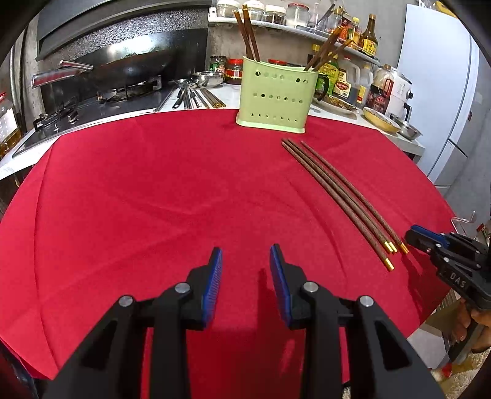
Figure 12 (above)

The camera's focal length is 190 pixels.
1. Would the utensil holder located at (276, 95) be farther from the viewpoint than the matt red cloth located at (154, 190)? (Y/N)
Y
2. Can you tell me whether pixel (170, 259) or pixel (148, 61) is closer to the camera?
pixel (170, 259)
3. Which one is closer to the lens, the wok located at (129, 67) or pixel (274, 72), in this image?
pixel (274, 72)
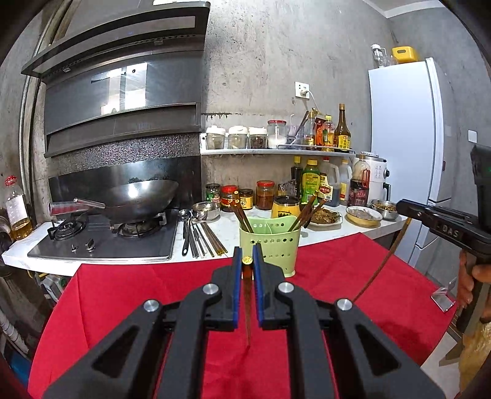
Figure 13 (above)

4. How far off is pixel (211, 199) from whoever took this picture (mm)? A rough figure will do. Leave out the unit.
840
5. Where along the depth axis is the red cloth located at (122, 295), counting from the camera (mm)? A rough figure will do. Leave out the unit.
338
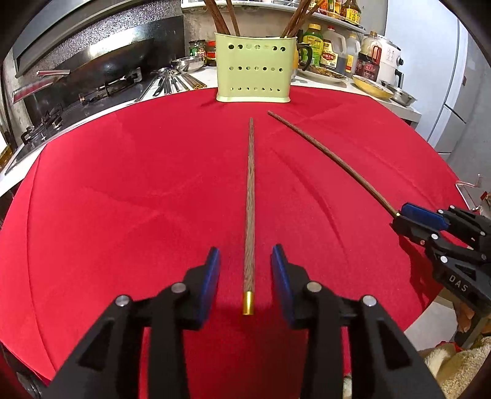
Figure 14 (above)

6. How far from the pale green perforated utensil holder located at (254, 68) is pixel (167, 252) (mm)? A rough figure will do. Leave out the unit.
306
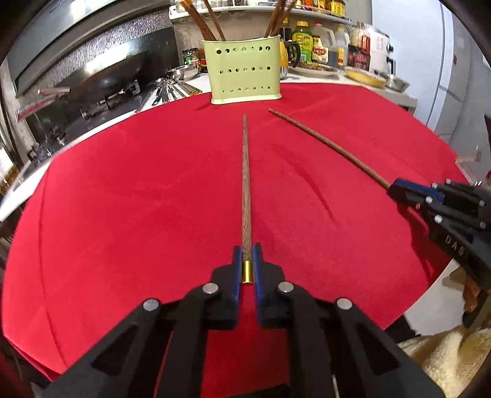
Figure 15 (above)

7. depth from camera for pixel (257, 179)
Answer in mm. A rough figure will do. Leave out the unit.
180
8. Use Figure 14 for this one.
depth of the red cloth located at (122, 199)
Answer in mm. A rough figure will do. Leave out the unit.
162
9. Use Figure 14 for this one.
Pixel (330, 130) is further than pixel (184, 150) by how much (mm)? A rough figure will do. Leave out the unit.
46
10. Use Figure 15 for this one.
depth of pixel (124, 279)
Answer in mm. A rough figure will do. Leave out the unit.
121
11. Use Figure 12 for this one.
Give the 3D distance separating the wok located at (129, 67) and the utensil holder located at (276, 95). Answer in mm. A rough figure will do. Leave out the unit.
411
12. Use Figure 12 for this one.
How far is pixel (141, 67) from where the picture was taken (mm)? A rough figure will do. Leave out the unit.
364
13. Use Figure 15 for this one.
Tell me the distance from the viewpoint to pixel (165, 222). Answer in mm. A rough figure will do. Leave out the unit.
156
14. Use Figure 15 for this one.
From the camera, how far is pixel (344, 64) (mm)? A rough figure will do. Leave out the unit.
623
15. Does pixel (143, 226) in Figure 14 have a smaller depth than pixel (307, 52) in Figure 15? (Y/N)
Y
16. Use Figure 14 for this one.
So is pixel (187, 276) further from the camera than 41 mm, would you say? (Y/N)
Y
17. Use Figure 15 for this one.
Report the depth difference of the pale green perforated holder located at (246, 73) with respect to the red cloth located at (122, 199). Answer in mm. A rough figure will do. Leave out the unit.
102
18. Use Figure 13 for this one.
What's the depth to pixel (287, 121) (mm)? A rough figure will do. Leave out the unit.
783
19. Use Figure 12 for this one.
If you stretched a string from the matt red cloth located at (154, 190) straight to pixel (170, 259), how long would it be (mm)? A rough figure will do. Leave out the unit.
92
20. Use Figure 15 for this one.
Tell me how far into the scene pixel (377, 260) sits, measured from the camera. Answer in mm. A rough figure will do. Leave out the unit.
117
